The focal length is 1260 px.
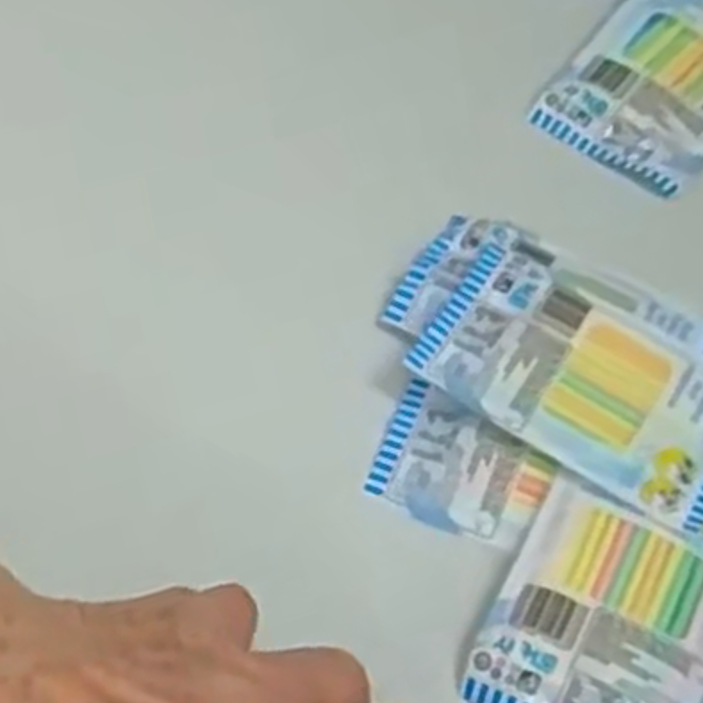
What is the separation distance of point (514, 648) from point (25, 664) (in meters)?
0.167

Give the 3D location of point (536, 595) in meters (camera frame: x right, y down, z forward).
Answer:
(0.055, 0.072, 0.376)

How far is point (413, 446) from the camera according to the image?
408mm

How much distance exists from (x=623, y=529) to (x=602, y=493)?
13mm

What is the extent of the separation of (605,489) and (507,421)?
3.7 centimetres

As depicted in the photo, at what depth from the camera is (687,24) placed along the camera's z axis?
1.714ft

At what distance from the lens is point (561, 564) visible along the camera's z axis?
38.1 cm

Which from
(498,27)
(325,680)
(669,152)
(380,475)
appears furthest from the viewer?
(498,27)

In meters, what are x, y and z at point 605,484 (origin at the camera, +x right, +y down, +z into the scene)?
(0.079, 0.042, 0.398)

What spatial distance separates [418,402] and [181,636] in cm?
15.9

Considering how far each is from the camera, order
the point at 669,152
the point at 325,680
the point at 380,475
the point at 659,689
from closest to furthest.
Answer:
the point at 325,680 → the point at 659,689 → the point at 380,475 → the point at 669,152

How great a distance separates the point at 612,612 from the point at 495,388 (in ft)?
0.263

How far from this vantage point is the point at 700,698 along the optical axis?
366mm

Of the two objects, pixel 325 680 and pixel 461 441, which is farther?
pixel 461 441

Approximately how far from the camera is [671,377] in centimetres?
41.8

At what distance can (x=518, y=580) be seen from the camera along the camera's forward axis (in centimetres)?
38.1

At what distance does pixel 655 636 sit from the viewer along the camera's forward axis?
37.1 centimetres

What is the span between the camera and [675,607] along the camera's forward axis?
0.377m

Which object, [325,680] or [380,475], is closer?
[325,680]

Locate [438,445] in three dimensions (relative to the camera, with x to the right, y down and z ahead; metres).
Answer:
(0.028, 0.030, 0.408)

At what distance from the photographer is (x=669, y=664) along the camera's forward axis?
0.367 m

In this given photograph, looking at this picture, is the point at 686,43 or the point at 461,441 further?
the point at 686,43
